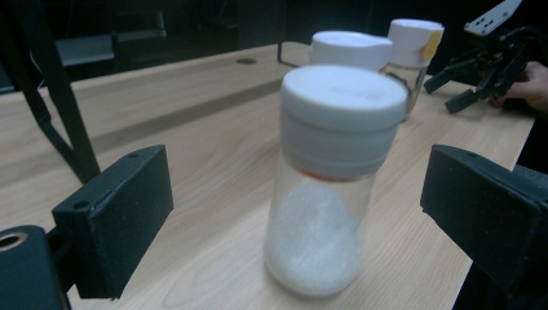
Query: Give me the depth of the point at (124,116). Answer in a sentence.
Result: The photo places the point at (124,116) at a depth of 44.2 centimeters.
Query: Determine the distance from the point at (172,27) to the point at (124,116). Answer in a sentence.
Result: Between the point at (172,27) and the point at (124,116), the distance is 173.5 centimeters.
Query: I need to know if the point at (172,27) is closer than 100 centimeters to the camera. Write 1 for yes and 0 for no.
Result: 0
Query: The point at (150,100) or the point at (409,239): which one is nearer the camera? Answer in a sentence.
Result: Of the two, the point at (150,100) and the point at (409,239), the one nearest the camera is the point at (409,239).
